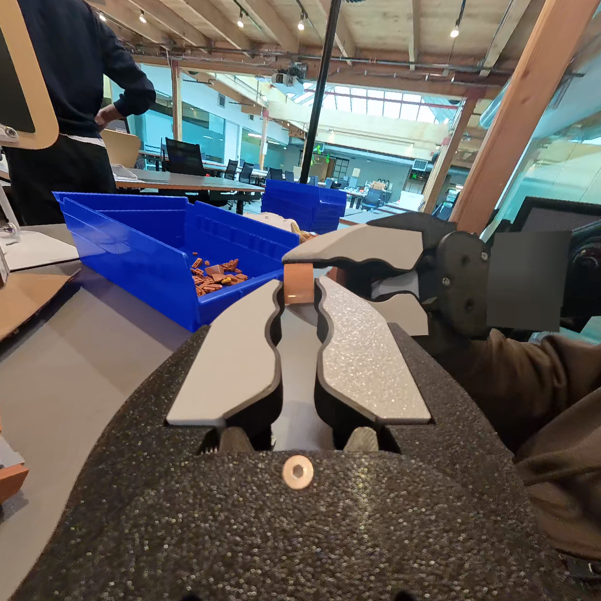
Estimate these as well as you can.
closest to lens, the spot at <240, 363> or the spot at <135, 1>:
spot at <240, 363>
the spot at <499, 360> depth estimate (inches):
11
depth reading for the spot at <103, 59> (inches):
43
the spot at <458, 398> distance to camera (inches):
3
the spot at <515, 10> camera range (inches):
118
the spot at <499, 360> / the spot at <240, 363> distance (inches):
12
